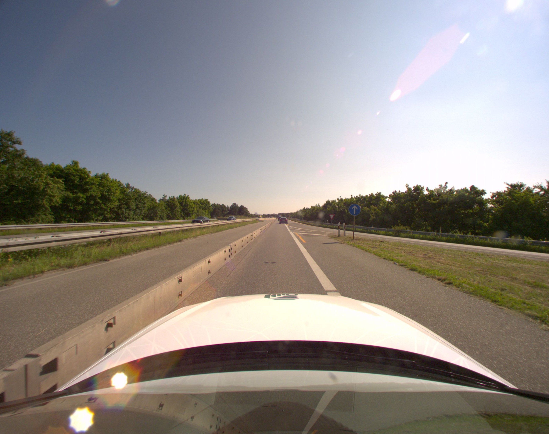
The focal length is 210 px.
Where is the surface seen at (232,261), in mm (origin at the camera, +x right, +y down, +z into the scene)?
(-1608, 1552, 7135)

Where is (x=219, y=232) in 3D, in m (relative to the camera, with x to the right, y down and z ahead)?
(-5.86, 1.66, 20.47)

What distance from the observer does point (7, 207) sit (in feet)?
79.4

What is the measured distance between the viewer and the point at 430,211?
24721 mm

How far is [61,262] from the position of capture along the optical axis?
247 inches

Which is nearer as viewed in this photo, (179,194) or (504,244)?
(504,244)

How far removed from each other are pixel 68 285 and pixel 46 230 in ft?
72.4

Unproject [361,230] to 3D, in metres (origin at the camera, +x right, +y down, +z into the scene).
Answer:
(9.98, 1.77, 24.65)

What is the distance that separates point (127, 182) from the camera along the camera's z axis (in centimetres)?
6286

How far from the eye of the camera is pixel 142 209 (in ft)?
126

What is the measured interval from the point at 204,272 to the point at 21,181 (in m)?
27.6

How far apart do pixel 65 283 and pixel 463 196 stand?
96.8 ft

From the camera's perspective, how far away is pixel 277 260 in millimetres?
7143

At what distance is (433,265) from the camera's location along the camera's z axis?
6.16 m

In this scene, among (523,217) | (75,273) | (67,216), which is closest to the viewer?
(75,273)

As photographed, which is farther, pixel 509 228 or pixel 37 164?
pixel 37 164

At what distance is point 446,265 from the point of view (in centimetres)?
615

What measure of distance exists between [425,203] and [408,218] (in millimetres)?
2593

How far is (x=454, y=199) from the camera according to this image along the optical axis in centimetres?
2207

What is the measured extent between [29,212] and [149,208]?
79.9 ft

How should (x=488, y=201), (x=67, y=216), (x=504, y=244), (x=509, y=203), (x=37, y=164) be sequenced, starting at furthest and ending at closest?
(x=67, y=216) > (x=37, y=164) > (x=488, y=201) > (x=509, y=203) > (x=504, y=244)

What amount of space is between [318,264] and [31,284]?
7.28m

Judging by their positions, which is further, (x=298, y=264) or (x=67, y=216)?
(x=67, y=216)
